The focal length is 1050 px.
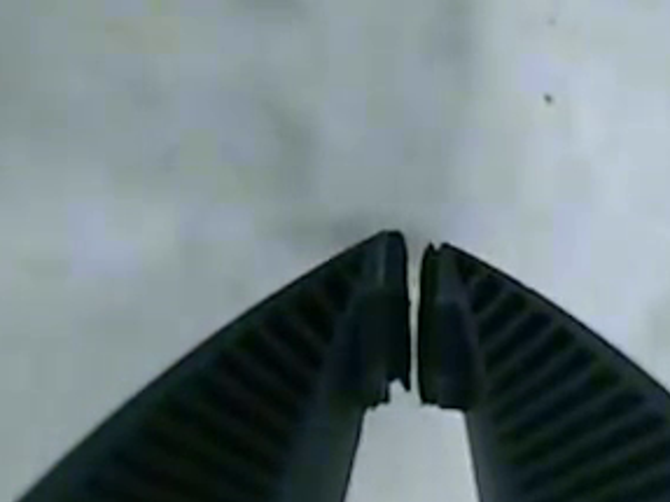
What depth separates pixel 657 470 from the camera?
0.091m

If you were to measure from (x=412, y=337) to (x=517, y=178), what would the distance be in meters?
0.022

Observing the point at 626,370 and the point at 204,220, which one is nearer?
the point at 626,370

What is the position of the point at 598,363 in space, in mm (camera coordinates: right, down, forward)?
(26, 11, 105)

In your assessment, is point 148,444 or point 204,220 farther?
point 204,220

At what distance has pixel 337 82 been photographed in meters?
0.120

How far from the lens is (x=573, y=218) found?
0.124 meters

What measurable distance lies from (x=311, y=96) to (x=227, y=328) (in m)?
0.028

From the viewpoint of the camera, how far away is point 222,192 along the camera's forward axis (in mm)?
128

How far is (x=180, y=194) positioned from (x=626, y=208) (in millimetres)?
53

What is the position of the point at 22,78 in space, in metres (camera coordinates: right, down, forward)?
(-0.036, -0.020, 0.125)

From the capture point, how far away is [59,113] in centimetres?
12.6

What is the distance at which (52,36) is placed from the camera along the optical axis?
0.122 meters

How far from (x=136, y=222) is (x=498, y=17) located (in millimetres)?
51

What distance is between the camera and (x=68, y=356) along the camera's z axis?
0.143 metres

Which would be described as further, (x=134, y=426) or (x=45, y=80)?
(x=45, y=80)

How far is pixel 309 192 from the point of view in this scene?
0.127 metres

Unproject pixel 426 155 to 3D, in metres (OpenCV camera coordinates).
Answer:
(0.011, -0.011, 0.122)

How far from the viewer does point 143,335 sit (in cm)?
14.0

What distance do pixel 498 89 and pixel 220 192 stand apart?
0.036 m
